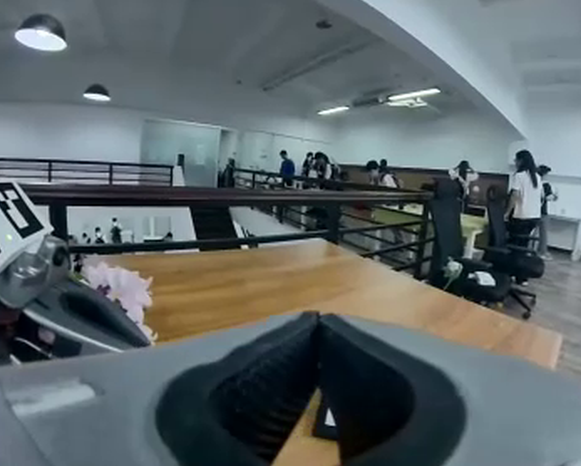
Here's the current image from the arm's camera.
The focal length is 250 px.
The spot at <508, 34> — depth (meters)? 2.15 m
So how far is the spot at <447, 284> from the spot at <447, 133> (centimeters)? 479 cm
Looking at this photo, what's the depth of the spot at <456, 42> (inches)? 67 in
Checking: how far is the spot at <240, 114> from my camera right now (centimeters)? 554 cm
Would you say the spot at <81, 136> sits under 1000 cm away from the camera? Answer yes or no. yes
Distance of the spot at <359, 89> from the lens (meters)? 5.32 m
